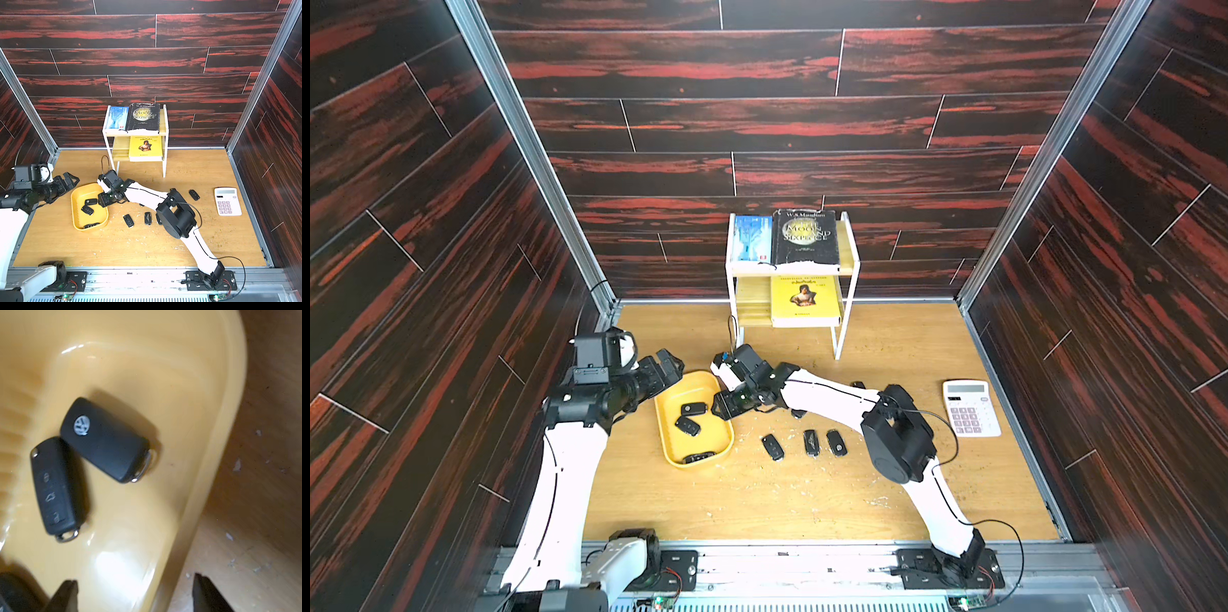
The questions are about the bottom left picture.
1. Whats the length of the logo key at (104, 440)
0.067 m
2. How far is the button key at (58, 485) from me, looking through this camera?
0.165 m
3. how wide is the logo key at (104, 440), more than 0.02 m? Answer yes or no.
Yes
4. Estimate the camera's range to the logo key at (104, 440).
0.154 m
